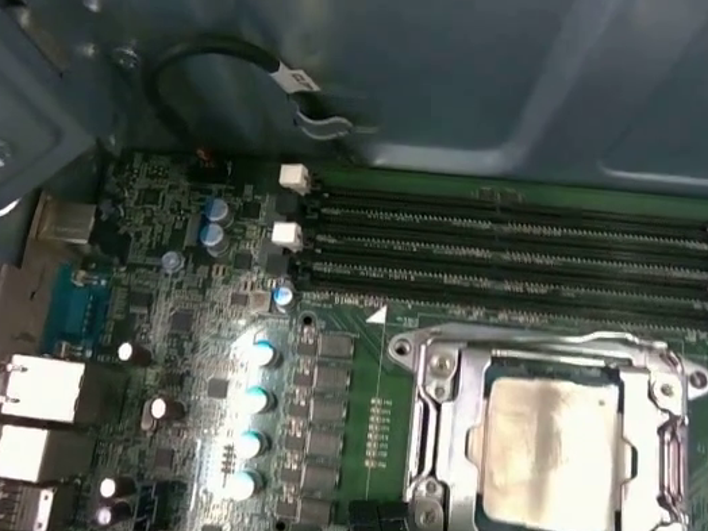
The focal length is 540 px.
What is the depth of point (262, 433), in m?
0.172
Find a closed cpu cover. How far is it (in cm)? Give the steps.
Pixel: (446, 420)
Opposite edges: (408, 447), (687, 463)
Size in the image = √((687 - 408)² + (463 - 447)²) = 279 px
Real size ≈ 8.4 cm
Depth = focal length × real size / size in the image = 540 × 8.4 / 279 = 16.3 cm
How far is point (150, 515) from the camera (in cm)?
16.1
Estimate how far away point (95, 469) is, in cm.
17.0
